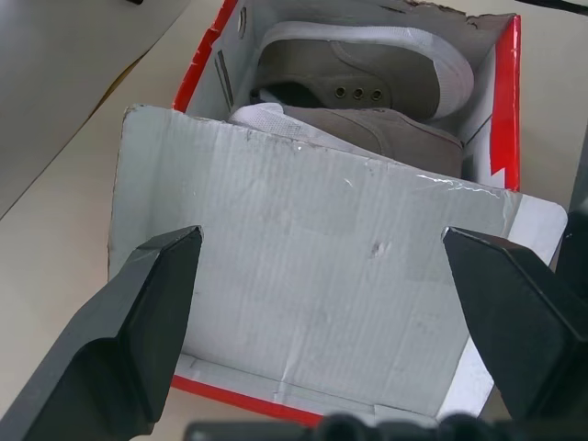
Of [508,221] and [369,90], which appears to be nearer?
[508,221]

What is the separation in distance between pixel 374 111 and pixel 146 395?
198 mm

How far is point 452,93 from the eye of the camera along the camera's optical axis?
0.795 ft

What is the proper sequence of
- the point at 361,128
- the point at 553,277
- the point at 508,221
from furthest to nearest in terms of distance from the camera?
the point at 361,128 → the point at 508,221 → the point at 553,277

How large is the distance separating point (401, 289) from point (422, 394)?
0.200 ft

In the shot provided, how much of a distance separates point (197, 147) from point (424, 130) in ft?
0.441

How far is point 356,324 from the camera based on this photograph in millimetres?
187

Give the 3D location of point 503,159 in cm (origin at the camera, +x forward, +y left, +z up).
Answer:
(18.4, -10.7, 3.2)

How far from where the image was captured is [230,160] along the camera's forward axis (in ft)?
0.569

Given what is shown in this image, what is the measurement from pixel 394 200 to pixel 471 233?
7.8 cm

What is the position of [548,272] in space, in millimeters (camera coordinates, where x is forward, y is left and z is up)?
(71, -50, -10)

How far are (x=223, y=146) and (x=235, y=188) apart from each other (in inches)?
0.81

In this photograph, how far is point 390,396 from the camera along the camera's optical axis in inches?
7.64

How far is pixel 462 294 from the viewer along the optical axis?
0.094 meters

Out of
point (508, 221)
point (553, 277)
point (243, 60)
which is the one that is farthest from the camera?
point (243, 60)

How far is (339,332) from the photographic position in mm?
189

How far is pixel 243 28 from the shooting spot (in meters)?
0.256

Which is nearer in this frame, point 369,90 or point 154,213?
point 154,213

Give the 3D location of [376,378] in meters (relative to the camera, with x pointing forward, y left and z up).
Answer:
(0.193, -0.044, -0.083)

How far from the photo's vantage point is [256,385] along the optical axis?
7.97 inches

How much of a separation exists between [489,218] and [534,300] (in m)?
0.109

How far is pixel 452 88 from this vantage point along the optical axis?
24.1 cm
